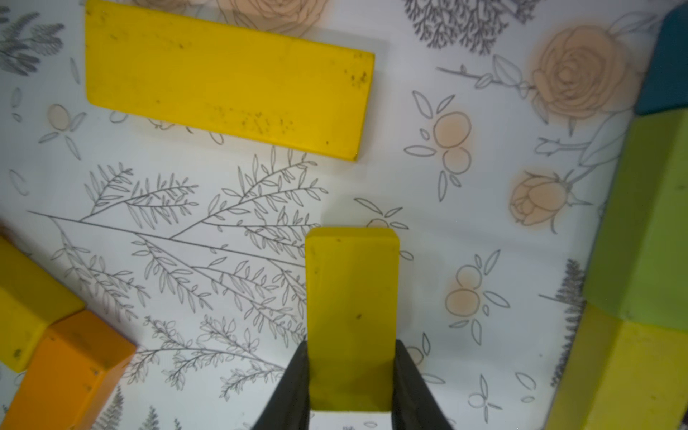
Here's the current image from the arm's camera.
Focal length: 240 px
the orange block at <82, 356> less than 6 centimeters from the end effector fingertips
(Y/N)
N
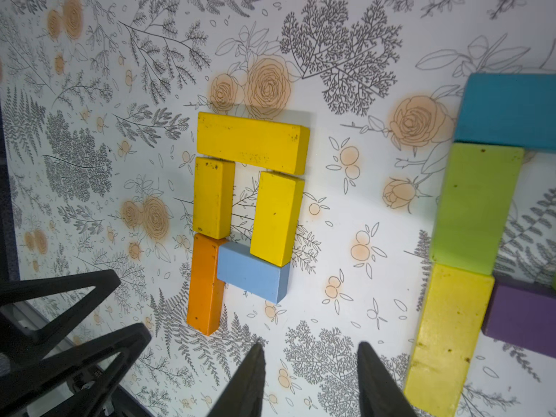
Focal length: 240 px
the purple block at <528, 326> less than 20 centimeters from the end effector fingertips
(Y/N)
Y
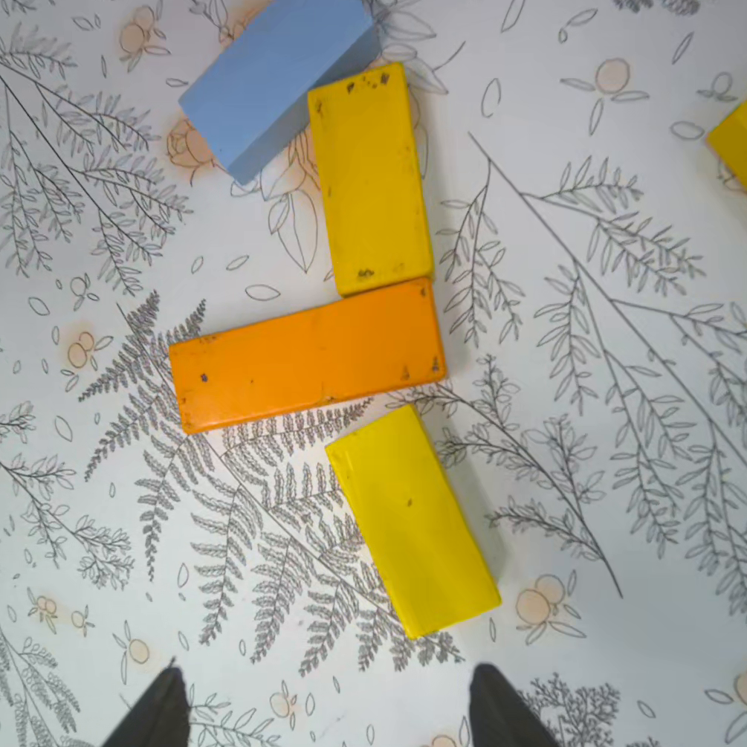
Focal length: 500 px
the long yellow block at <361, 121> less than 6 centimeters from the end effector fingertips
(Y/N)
N
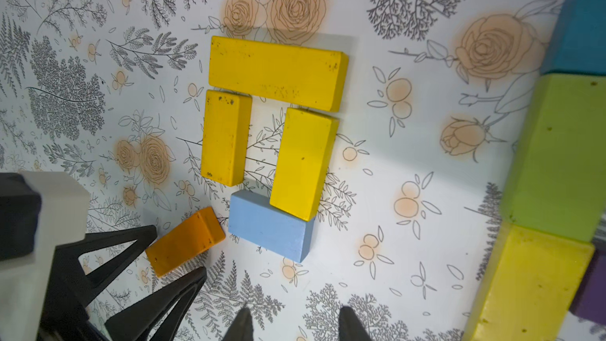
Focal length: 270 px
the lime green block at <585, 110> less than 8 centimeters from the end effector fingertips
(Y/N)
N
